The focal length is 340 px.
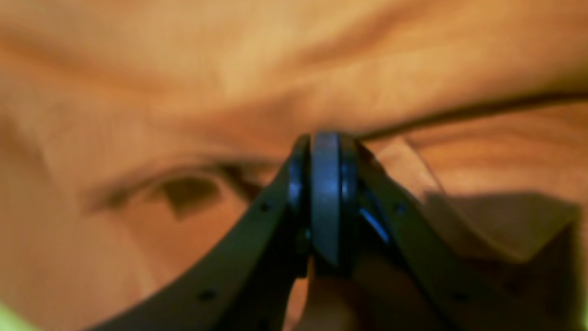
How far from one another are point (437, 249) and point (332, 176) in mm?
32

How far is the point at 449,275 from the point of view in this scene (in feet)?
0.195

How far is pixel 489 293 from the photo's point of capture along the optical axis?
0.180 feet

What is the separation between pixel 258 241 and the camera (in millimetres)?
72

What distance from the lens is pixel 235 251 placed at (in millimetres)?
69

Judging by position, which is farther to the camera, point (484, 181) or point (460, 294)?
point (484, 181)

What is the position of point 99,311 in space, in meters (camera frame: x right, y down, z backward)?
(-0.075, 0.057, -0.138)

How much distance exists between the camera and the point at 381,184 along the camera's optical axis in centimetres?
9.0

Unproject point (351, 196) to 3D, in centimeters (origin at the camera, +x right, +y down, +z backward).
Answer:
(1.5, 0.8, -8.7)

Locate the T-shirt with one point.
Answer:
(242, 40)

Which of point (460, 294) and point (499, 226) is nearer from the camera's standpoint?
point (460, 294)

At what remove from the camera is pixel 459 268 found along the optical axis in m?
0.061

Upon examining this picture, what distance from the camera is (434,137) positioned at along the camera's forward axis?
0.106 m

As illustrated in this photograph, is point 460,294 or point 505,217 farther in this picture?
point 505,217

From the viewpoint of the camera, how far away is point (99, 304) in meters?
0.139

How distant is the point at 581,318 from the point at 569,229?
2.7cm

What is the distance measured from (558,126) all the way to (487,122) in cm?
2.0
